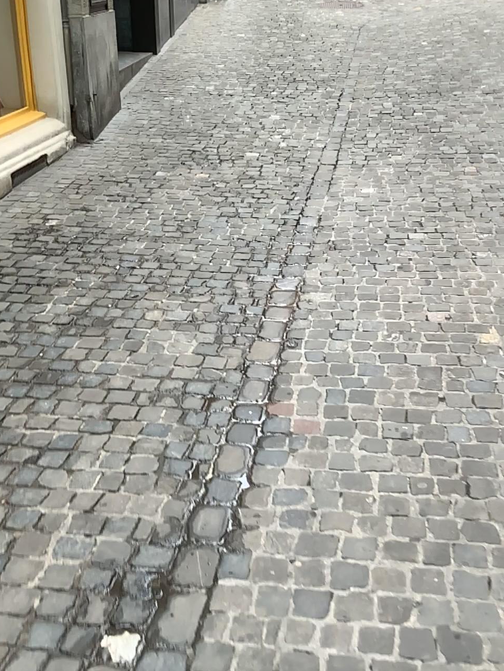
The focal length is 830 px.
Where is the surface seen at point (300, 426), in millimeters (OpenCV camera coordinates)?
(168, 313, 2896)

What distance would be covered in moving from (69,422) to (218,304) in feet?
3.68

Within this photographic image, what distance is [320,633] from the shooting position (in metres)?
2.03

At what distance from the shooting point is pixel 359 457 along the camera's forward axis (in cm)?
271

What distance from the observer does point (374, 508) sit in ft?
8.09

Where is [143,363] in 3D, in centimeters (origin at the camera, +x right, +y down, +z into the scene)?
(-43, 11, 332)

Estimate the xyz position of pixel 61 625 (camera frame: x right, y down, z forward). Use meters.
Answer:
(-0.46, 0.71, 2.07)

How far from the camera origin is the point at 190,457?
2734 mm

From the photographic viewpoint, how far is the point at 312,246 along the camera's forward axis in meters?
4.49

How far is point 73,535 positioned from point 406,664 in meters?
0.98

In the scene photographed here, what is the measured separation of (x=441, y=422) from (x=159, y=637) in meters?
1.29

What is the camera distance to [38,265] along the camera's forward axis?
4.21 meters

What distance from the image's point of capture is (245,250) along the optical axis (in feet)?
14.6

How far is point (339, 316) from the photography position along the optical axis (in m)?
3.70

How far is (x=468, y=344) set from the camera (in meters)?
3.43

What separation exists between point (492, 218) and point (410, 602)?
3.16 meters
